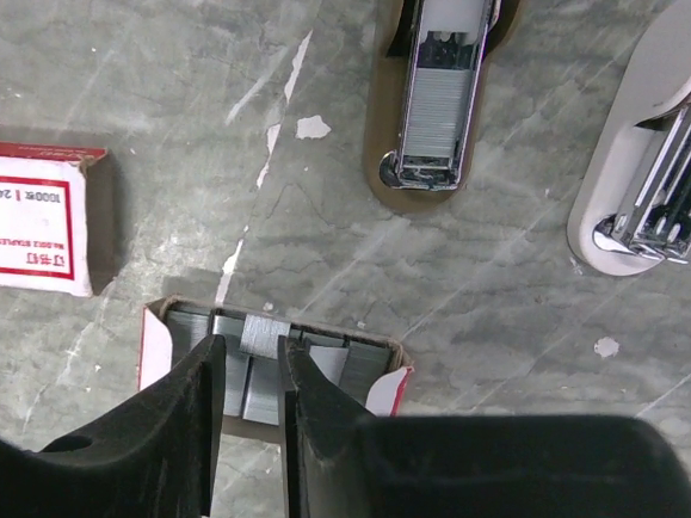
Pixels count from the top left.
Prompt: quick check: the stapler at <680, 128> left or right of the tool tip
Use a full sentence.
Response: To bring the tool in line with the stapler at <680, 128>, nudge it right.

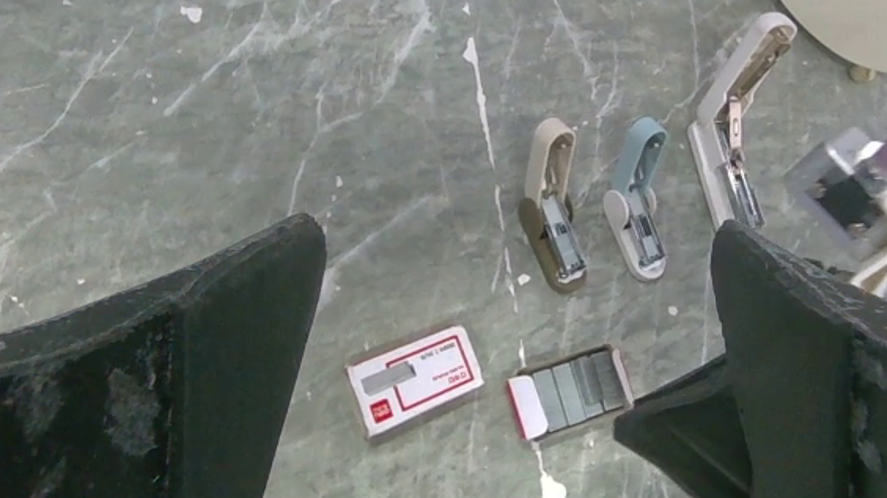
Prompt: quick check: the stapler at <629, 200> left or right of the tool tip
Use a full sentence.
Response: To bring the tool in line with the stapler at <629, 200>, nudge it right.

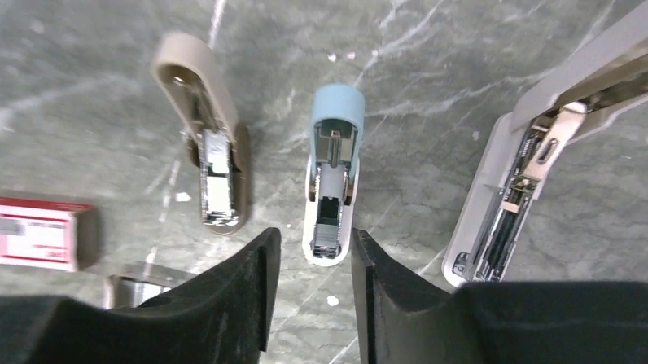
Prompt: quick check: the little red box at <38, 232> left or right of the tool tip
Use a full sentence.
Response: To bring the tool in line with the little red box at <38, 232>, nudge it left.

